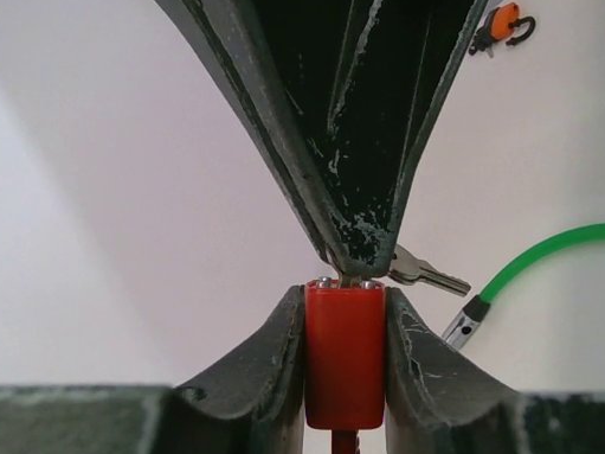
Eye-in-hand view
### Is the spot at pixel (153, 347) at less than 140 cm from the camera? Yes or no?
Yes.

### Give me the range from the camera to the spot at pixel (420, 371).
8.3 cm or so.

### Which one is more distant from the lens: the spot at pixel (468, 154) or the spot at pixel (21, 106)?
The spot at pixel (21, 106) is the farther one.

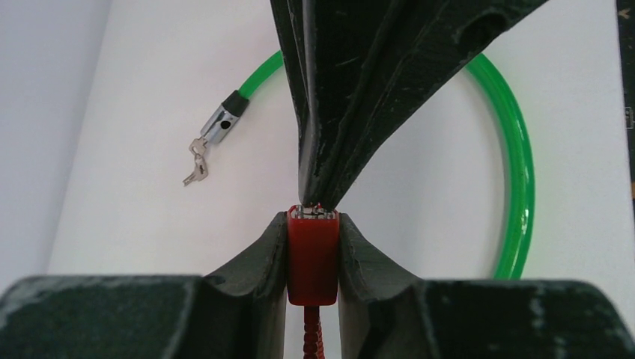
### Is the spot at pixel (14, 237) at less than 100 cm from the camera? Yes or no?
Yes.

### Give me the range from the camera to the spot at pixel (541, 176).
17.7 cm or so.

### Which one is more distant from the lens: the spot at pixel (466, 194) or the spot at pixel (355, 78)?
The spot at pixel (466, 194) is the farther one.

